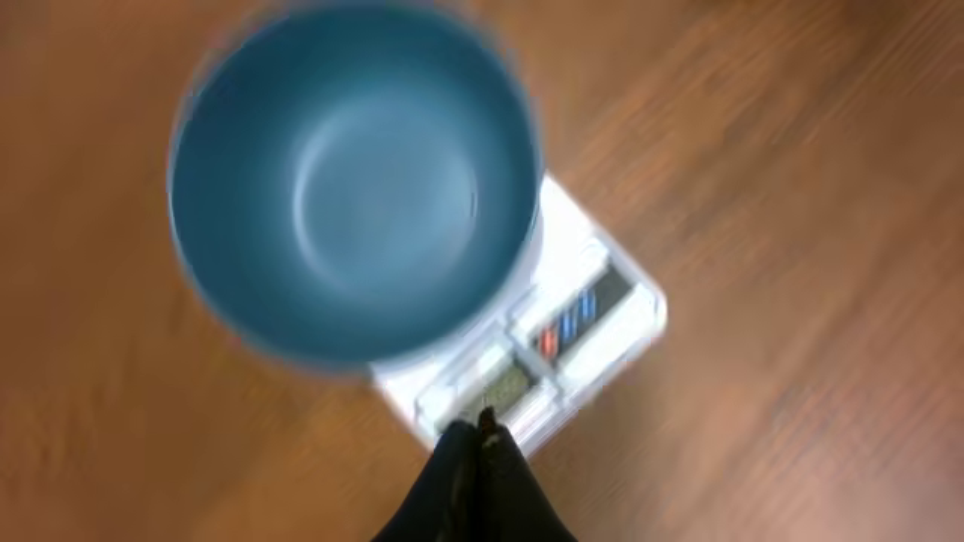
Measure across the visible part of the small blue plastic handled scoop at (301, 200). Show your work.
Actual size ≈ 16.4 cm
Edges: (177, 244), (528, 121)
Size in pixels = sqrt((528 - 177)^2 + (244 - 121)^2) = 372 px
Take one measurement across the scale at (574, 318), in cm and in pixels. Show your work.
Actual size ≈ 15.5 cm
Edges: (421, 438), (615, 244)
Size in pixels = sqrt((615 - 421)^2 + (438 - 244)^2) = 274 px
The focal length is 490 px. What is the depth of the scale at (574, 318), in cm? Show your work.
Distance from the camera = focal length * actual size / size in pixels = 490 * 15.5 / 274 = 27.7 cm
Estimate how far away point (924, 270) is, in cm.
26.7
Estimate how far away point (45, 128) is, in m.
0.35
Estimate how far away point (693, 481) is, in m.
0.28
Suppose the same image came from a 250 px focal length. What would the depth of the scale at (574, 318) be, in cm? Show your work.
Distance from the camera = focal length * actual size / size in pixels = 250 * 15.5 / 274 = 14.1 cm
